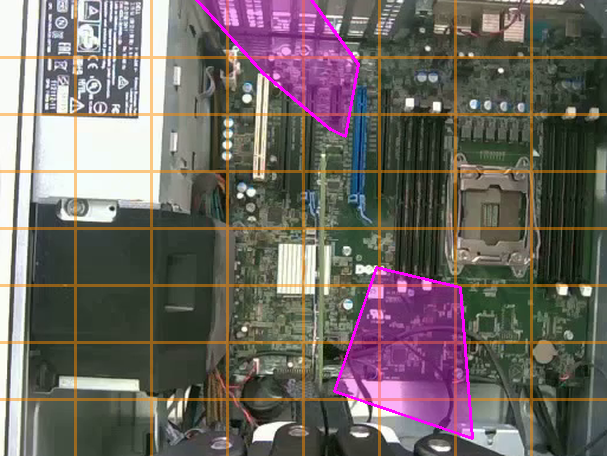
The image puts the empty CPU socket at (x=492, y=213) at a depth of 39.9 cm.
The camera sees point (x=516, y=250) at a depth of 39.8 cm.
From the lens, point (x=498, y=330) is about 39.2 cm away.
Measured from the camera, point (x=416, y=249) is 39.4 cm away.
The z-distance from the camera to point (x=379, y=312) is 39.0 cm.
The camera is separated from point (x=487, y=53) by 41.8 cm.
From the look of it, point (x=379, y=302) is 39.1 cm from the camera.
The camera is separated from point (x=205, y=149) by 36.6 cm.
